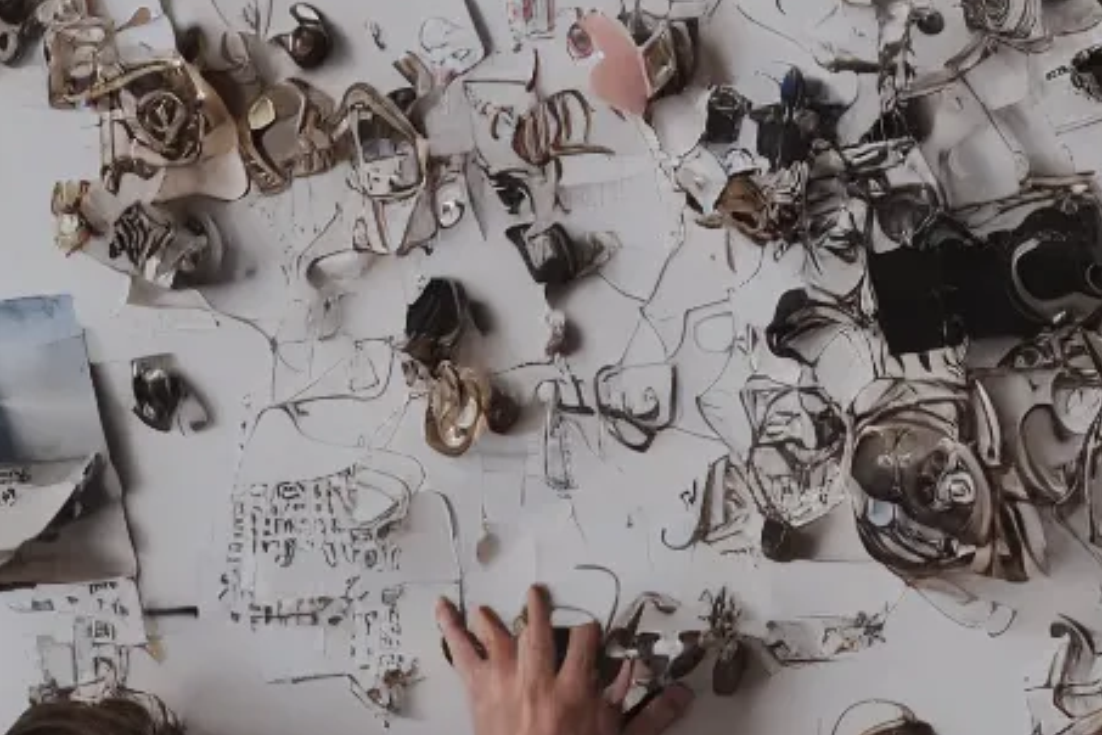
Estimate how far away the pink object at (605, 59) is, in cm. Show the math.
Endpoints: (591, 12), (633, 119)
Physical span ≈ 12.9 cm
Span in pixels = √((633 − 591)² + (119 − 12)²) = 115 px
Focal length ≈ 1590 px
Depth = focal length × physical span ÷ span in pixels = 1590 × 12.9 ÷ 115 = 178.4 cm
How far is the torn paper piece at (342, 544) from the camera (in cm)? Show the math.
Endpoints: (374, 450), (285, 684)
Physical span ≈ 28.3 cm
Span in pixels = √((374 − 285)² + (684 − 450)²) = 250 px
Depth = focal length × physical span ÷ span in pixels = 1590 × 28.3 ÷ 250 = 180.0 cm
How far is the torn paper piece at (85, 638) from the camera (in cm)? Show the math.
Endpoints: (24, 637), (151, 637)
Physical span ≈ 14.5 cm
Span in pixels = 151 − 24 = 127 px
Depth = focal length × physical span ÷ span in pixels = 1590 × 14.5 ÷ 127 = 181.5 cm
